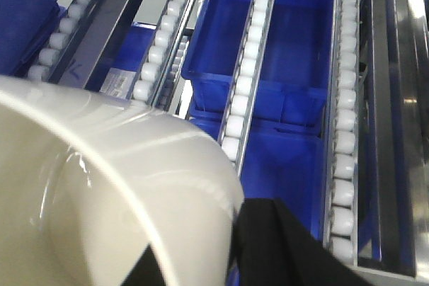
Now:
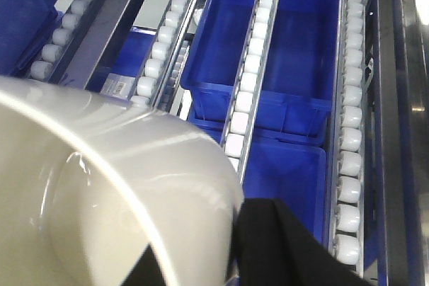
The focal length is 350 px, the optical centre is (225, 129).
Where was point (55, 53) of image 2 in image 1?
[62, 41]
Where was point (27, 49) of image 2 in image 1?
[34, 37]
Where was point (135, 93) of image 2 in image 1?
[139, 79]
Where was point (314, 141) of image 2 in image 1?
[312, 130]
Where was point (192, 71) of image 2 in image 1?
[192, 62]
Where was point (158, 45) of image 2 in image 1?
[161, 33]
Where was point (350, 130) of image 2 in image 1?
[345, 112]
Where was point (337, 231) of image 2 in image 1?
[332, 205]
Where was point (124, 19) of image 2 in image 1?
[128, 8]
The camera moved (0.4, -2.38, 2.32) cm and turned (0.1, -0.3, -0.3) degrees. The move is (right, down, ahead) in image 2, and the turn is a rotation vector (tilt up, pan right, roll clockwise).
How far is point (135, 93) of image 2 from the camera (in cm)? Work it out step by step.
In image 1: (139, 79)
Lens distortion: small
With the camera's turn undone = (139, 79) rotated by (-0.1, 0.3, 0.3) degrees = (141, 79)
Disparity in y = 79 − 93 = -14 px
Pixels from centre = 79 − 129 = -50 px
Depth = (focal length × move down − pixels from centre × move ahead) ÷ disparity = (350 × (-2.38) − (-50) × 2.32) ÷ (-14) = (-833 − (-116)) ÷ (-14) = -717 ÷ (-14) = 51.2 cm
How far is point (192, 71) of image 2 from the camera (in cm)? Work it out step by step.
In image 1: (192, 62)
Lens distortion: small
With the camera's turn undone = (192, 62) rotated by (-0.1, 0.3, 0.3) degrees = (194, 62)
Disparity in y = 62 − 71 = -9 px, too small to triangulate
Depth ≈ 82.4 cm
